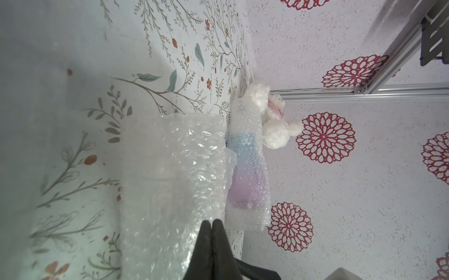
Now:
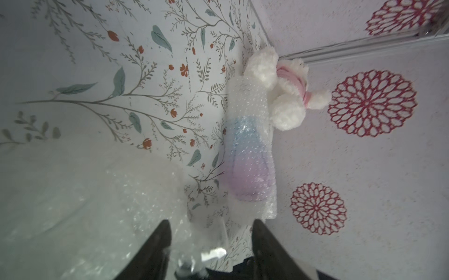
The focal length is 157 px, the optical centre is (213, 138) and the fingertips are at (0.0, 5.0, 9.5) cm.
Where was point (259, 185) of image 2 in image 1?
[260, 192]
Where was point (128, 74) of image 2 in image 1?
[178, 76]
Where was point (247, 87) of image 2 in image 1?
[249, 108]
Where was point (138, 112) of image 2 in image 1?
[180, 110]
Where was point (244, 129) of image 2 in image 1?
[246, 142]
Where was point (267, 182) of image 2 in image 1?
[265, 190]
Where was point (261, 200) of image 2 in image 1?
[261, 206]
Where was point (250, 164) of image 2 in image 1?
[251, 174]
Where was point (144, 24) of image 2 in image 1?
[192, 40]
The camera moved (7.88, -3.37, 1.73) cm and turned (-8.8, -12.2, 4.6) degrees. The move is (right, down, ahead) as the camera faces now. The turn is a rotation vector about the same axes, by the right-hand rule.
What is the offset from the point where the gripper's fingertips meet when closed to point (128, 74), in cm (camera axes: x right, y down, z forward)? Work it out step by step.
Match in image 1: (178, 76)
Lens distortion: small
With the camera's turn undone = (178, 76) rotated by (8.8, 12.2, -4.6) degrees = (205, 50)
Parallax in x = 205 − 128 = 77 px
Pixels from centre = 205 − 213 = -8 px
Depth = (focal length × move right − pixels from centre × move ahead) ÷ parallax = (157 × 7.88 − (-8) × 1.73) ÷ 77 = (1237.16 − (-13.84)) ÷ 77 = 1251 ÷ 77 = 16.2 cm
Right of the camera ≈ -8.8 cm
Down from the camera ≈ -6.2 cm
From the fingertips = (right, down, depth) − fingertips = (-8.8, -6.2, 16.2) − (0.0, 5.0, 9.5) = (-8.8, -11.2, 6.7) cm
Between the fingers? no
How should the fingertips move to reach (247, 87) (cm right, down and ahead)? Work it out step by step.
Match in image 1: (249, 108)
Lens distortion: small
With the camera's turn undone = (249, 108) rotated by (8.8, 12.2, -4.6) degrees = (285, 74)
Parallax in x = 285 − 247 = 38 px
Pixels from centre = 285 − 213 = 72 px
Depth = (focal length × move right − pixels from centre × move ahead) ÷ parallax = (157 × 7.88 − 72 × 1.73) ÷ 38 = (1237.16 − 124.56) ÷ 38 = 1112.6 ÷ 38 = 29.3 cm
Right of the camera ≈ 6.3 cm
Down from the camera ≈ -9.0 cm
From the fingertips = (right, down, depth) − fingertips = (6.3, -9.0, 29.3) − (0.0, 5.0, 9.5) = (6.3, -14.0, 19.8) cm
Between the fingers? no
